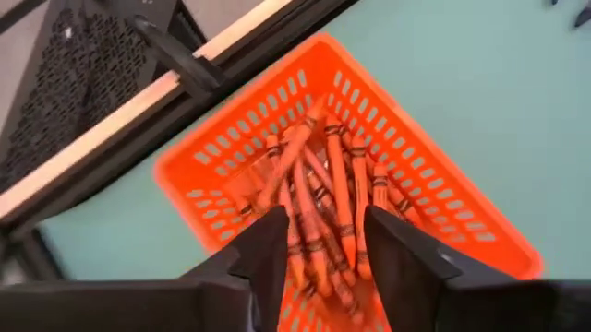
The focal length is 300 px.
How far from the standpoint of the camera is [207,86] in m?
0.188

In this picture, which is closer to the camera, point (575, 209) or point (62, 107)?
point (575, 209)

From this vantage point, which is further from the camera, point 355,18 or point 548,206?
point 355,18

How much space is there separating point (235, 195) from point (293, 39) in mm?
117

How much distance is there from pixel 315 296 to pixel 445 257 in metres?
0.117

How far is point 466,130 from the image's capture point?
0.202 meters

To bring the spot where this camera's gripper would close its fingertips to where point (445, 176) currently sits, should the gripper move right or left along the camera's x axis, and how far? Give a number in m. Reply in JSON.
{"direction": "right", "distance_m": 0.062}

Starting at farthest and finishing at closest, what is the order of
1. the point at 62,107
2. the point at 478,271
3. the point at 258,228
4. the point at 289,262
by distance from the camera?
the point at 62,107, the point at 289,262, the point at 258,228, the point at 478,271

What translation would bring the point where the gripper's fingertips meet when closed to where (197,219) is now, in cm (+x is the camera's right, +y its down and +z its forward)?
(-5.8, 0.5, 3.3)

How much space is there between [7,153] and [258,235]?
2.720 feet

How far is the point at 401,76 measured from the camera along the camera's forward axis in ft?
0.696

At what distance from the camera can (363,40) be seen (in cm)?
21.9

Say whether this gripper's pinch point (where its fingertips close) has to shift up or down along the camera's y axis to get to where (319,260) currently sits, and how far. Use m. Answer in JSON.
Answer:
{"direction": "down", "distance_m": 0.032}

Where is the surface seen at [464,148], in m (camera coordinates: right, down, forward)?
(0.111, -0.014, 0.199)

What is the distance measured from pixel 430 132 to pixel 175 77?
176 millimetres

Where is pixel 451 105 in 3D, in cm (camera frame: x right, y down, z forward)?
(10.6, -4.4, 20.6)

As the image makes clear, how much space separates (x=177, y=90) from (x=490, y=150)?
213mm

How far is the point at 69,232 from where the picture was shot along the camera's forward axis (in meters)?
0.197

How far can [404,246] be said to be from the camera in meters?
0.073

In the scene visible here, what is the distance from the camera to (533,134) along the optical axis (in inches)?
7.84

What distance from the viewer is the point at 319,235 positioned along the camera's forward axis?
0.570 feet

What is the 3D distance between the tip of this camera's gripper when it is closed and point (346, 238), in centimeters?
6.4

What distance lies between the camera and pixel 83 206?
201 mm

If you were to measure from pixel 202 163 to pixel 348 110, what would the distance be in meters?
0.090

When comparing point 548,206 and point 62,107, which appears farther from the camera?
point 62,107

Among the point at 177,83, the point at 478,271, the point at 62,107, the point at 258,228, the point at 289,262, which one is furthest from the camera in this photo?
the point at 62,107

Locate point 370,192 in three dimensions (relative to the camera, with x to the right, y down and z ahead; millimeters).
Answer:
(43, 14, 180)
